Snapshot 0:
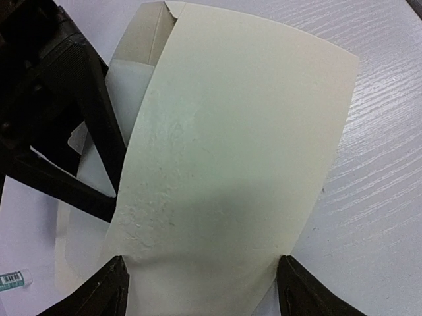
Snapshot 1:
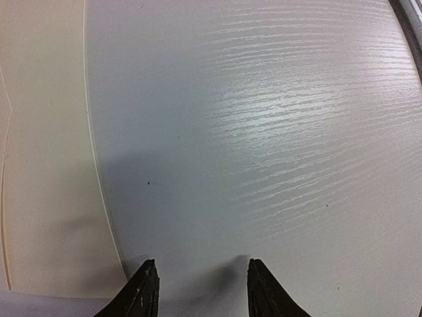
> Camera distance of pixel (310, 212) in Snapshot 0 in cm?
9.2 centimetres or so.
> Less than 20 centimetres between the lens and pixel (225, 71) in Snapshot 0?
yes
